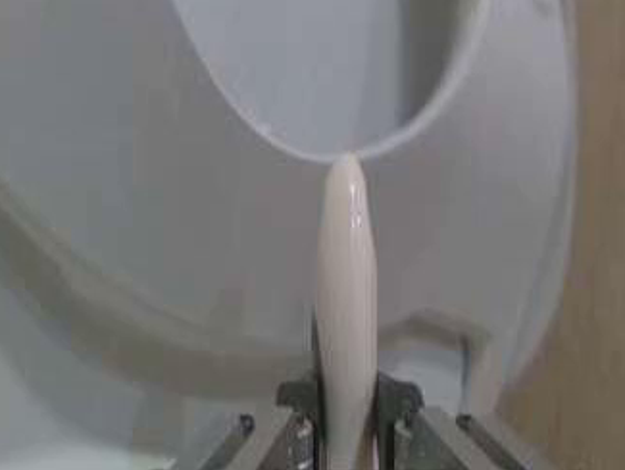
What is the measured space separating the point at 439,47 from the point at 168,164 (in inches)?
6.98

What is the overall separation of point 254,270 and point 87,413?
0.080 m

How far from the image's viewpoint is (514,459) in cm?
14.2

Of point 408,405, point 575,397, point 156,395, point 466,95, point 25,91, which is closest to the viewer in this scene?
point 408,405

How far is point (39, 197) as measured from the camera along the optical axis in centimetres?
21.7

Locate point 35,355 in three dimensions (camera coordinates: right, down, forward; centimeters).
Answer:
(-10.5, 3.4, 23.9)

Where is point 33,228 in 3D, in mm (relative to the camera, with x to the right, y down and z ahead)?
(-98, -2, 221)

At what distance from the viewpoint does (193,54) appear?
0.748 ft

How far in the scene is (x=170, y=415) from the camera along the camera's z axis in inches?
10.88

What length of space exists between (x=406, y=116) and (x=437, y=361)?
0.334 ft

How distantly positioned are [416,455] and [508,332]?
20.7 centimetres

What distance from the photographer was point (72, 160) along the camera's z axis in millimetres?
219

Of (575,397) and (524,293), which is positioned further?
(575,397)

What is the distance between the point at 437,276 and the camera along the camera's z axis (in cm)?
33.4

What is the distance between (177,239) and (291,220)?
0.172 feet

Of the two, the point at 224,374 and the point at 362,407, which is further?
the point at 224,374

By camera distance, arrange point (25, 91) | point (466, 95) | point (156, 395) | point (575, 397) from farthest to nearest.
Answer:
1. point (575, 397)
2. point (466, 95)
3. point (156, 395)
4. point (25, 91)

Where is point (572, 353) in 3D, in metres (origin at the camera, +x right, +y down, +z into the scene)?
(0.270, 0.092, 0.647)

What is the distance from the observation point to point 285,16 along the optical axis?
0.334 metres

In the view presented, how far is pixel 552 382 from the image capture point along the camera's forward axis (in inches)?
25.93

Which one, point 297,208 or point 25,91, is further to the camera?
point 297,208

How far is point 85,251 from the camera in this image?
0.757 feet

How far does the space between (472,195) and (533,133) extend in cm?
4.8
